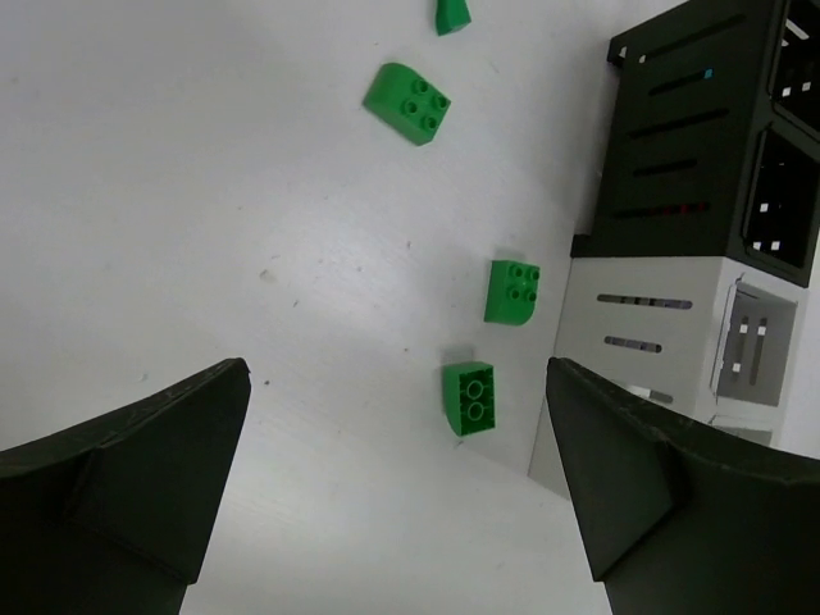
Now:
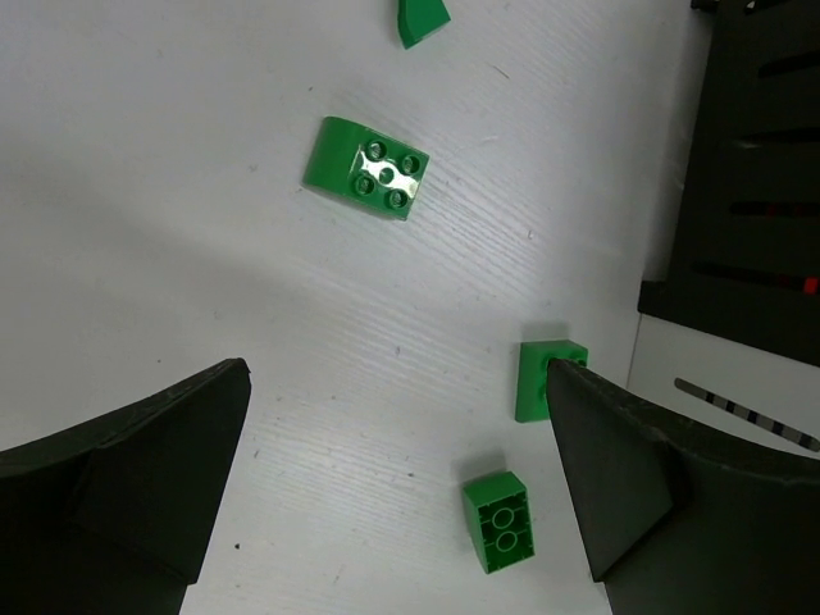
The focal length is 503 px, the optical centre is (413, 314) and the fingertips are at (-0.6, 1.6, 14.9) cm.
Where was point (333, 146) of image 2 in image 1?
[389, 81]
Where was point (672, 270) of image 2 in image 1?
[595, 222]
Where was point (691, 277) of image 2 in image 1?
[608, 223]
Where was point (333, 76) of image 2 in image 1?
[391, 40]
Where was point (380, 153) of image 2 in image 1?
[422, 89]
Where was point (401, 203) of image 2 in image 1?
[431, 126]
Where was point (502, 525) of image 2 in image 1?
[474, 396]
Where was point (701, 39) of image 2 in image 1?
[613, 83]
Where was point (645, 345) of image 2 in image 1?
[575, 279]
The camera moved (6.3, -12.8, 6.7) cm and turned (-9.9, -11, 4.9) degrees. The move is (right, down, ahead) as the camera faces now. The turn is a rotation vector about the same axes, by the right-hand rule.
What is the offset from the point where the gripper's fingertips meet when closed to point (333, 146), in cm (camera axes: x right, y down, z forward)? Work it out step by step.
Match in image 1: (389, 81)
Lens distortion: small
With the camera's turn undone = (389, 81) rotated by (9.9, 11, -4.9) degrees = (463, -38)
Parallax in y = -38 − 146 = -184 px
Pixels from centre = -38 − 314 = -352 px
Depth = (focal length × move down − pixels from centre × move ahead) ÷ parallax = (503 × (-12.8) − (-352) × 6.7) ÷ (-184) = (-6438.4 − (-2358.4)) ÷ (-184) = -4080 ÷ (-184) = 22.2 cm
Right of the camera = (x − centre x) × depth ÷ focal length = (333 − 413) × 22.2 ÷ 503 = -3.5 cm
Down from the camera = (y − centre y) × depth ÷ focal length = (146 − 314) × 22.2 ÷ 503 = -7.4 cm
From the fingertips = (right, down, depth) − fingertips = (-3.5, -7.4, 22.2) − (-0.6, 1.6, 14.9) = (-2.9, -9.0, 7.3) cm
Between the fingers? no
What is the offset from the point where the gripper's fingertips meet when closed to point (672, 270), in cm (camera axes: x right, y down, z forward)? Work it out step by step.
Match in image 1: (595, 222)
Lens distortion: small
With the camera's turn undone = (595, 222) rotated by (9.9, 11, -4.9) degrees = (714, 92)
Parallax in y = 92 − 270 = -178 px
Pixels from centre = 92 − 314 = -222 px
Depth = (focal length × move down − pixels from centre × move ahead) ÷ parallax = (503 × (-12.8) − (-222) × 6.7) ÷ (-178) = (-6438.4 − (-1487.4)) ÷ (-178) = -4951 ÷ (-178) = 27.8 cm
Right of the camera = (x − centre x) × depth ÷ focal length = (672 − 413) × 27.8 ÷ 503 = 14.3 cm
Down from the camera = (y − centre y) × depth ÷ focal length = (270 − 314) × 27.8 ÷ 503 = -2.4 cm
From the fingertips = (right, down, depth) − fingertips = (14.3, -2.4, 27.8) − (-0.6, 1.6, 14.9) = (14.9, -4.0, 12.9) cm
Between the fingers? no
